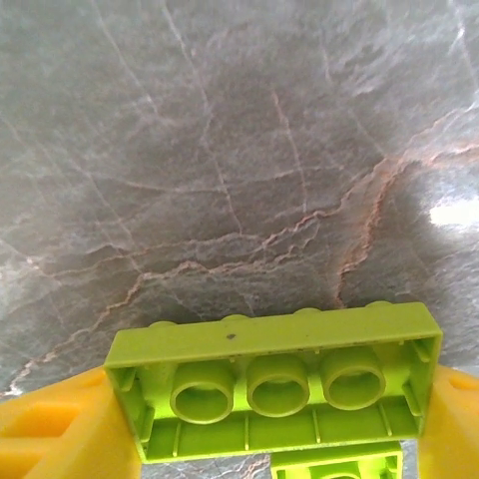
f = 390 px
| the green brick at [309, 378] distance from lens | 8.3 cm |
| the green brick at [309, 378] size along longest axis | 6.5 cm |
